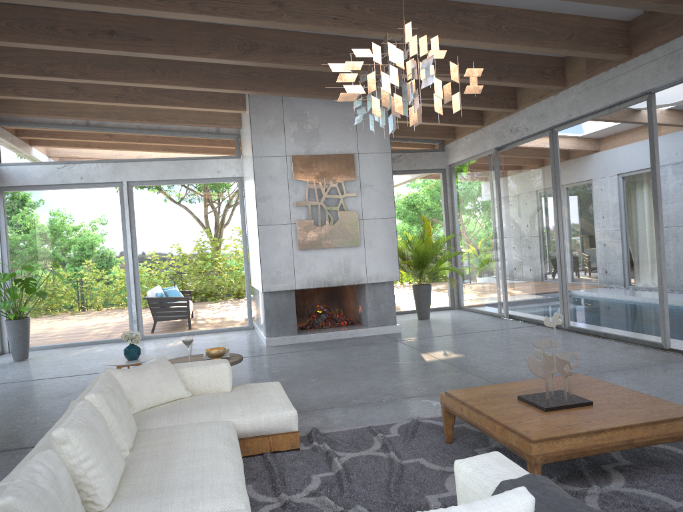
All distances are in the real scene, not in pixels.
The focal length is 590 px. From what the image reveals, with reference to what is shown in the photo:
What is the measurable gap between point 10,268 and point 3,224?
0.72 m

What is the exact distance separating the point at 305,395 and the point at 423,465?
208 centimetres

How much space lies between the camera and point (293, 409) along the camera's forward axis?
12.9 ft

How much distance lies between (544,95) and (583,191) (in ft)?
4.71

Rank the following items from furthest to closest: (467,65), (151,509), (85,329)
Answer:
(85,329) > (467,65) > (151,509)

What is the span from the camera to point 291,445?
3.89m

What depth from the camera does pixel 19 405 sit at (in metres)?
5.79

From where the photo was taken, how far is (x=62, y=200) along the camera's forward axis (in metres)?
9.75

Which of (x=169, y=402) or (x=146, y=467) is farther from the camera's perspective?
(x=169, y=402)

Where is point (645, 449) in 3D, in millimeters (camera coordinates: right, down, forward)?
(1808, 1146, 3512)

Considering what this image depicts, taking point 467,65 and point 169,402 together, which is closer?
point 169,402

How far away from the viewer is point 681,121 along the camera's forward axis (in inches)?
428

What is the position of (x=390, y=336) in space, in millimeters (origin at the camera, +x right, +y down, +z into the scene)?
(705, 1156, 8510)

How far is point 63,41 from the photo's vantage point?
611 cm

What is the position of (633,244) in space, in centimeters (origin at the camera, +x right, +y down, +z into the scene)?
(330, -13, 669)

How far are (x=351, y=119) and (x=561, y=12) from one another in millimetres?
3370

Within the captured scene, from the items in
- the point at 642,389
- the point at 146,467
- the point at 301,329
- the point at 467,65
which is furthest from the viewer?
the point at 301,329

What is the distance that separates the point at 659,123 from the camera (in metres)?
10.8

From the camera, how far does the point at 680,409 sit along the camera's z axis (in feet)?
10.3

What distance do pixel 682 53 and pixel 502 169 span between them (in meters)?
3.89

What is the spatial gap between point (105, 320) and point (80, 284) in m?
0.72

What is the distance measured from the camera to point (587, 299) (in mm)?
7580

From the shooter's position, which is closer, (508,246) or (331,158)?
(331,158)
